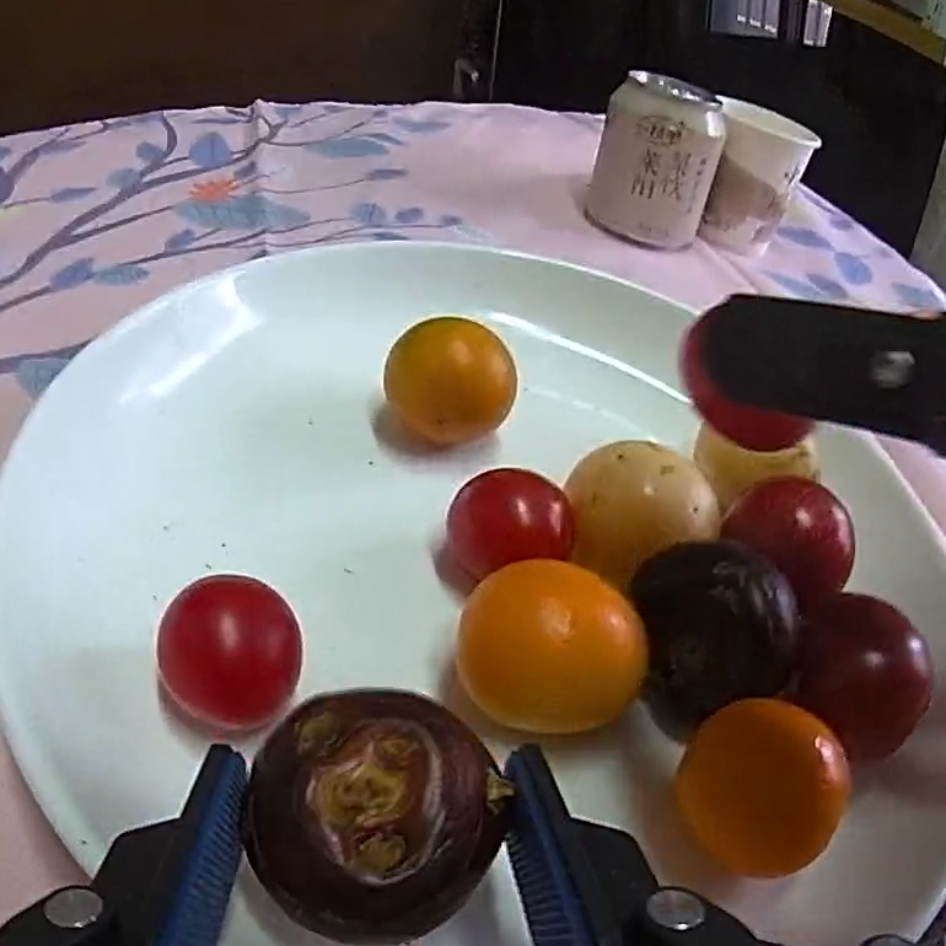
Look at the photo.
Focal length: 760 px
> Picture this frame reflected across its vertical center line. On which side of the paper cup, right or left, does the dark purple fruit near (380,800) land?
right
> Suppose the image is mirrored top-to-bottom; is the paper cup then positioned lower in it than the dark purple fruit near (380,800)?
yes
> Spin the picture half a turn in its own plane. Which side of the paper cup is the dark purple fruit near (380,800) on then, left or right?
right
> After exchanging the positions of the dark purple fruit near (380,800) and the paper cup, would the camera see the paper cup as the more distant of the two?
no
